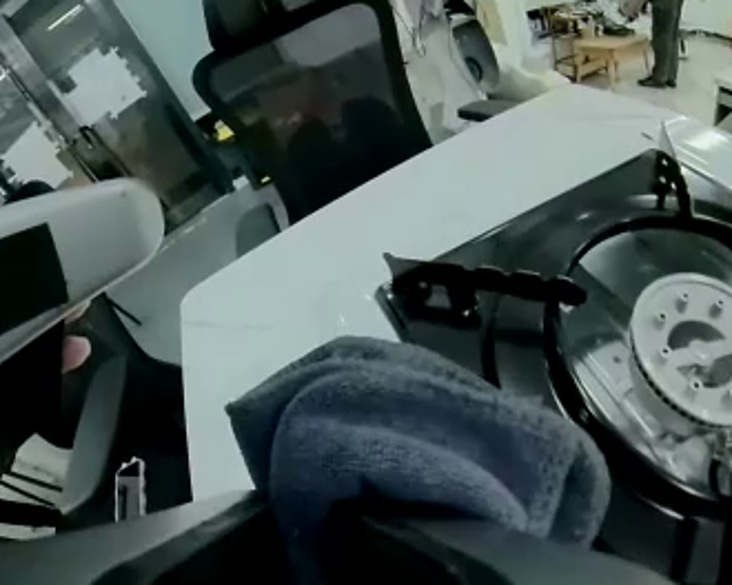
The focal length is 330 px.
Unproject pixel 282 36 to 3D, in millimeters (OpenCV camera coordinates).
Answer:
(-178, -626, 702)

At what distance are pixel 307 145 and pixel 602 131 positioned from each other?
25.77 inches

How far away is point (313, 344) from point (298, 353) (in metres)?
0.02

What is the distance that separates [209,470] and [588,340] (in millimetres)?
259

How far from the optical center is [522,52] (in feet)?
9.56

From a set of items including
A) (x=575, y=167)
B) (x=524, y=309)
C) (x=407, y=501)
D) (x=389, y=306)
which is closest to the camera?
(x=407, y=501)

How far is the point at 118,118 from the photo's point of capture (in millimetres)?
2151

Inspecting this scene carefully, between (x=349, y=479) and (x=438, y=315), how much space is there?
0.09 m

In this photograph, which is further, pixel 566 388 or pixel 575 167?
pixel 575 167

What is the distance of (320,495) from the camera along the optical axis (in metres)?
0.08

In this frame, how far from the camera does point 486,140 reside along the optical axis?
0.43 meters

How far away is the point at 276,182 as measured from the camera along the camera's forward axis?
32.73 inches

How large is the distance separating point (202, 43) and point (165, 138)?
83.8 cm

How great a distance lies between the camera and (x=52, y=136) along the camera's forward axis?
6.323 ft

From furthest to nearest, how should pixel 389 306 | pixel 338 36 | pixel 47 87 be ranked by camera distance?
1. pixel 47 87
2. pixel 338 36
3. pixel 389 306

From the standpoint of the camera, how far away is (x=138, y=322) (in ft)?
6.37

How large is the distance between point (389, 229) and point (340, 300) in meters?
0.10

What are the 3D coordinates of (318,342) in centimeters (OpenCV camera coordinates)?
(-4.0, 4.2, 28.1)

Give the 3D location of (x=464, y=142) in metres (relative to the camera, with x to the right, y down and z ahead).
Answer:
(0.135, -0.202, 0.440)

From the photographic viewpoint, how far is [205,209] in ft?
9.53

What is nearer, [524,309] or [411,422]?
[411,422]

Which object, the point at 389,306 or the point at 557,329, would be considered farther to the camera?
the point at 389,306

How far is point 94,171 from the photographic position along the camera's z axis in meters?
2.25
